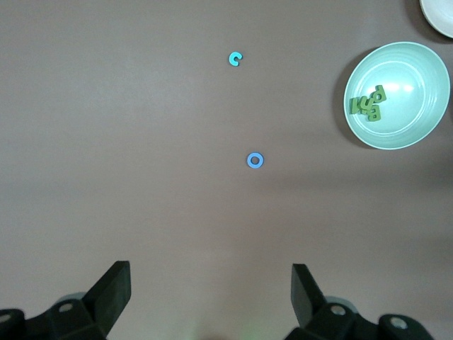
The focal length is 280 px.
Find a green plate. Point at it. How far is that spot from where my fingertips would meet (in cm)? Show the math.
Where the fingertips would meet: at (211, 276), depth ≈ 16.4 cm
Green plate: at (410, 127), depth ≈ 54.2 cm
Forward = object depth − fingertip depth = 54.2 − 16.4 = 37.8 cm
Right of the fingertips ≈ 37.3 cm
Down from the fingertips ≈ -15.2 cm
Distance = √(forward² + right² + down²) = √(37.8² + 37.3² + (-15.2)²) = 55.2 cm
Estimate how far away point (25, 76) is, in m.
0.54
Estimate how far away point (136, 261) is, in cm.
63.6
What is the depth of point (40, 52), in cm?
53.3
